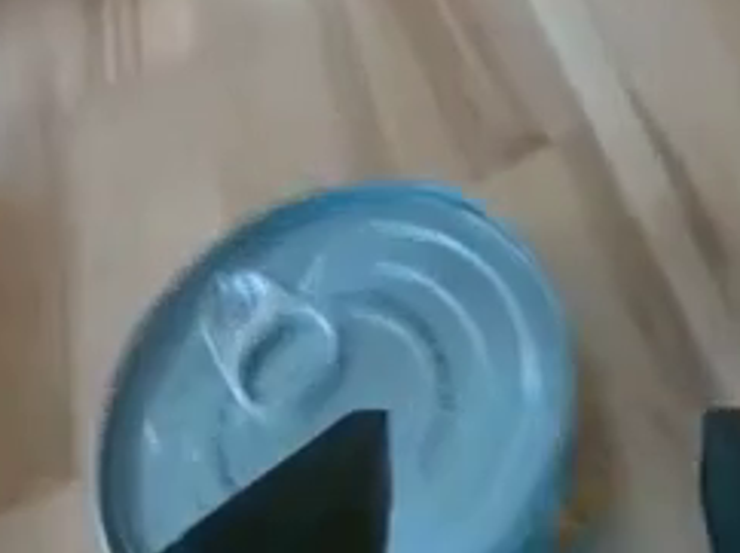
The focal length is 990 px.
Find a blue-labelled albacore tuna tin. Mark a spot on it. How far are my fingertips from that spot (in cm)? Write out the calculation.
Where the fingertips would meet: pixel (560, 460), depth ≈ 11.0 cm
Blue-labelled albacore tuna tin: pixel (371, 303), depth ≈ 17.0 cm
Ahead = object depth - fingertip depth = 17.0 - 11.0 = 6.0 cm
Right of the fingertips ≈ -2.7 cm
Down from the fingertips ≈ -1.6 cm
Total distance = sqrt(ahead^2 + right^2 + down^2) = sqrt(6.0^2 + (-2.7)^2 + (-1.6)^2) = 6.8 cm
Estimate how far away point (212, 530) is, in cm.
7.4
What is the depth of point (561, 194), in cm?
20.9
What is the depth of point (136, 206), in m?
0.252
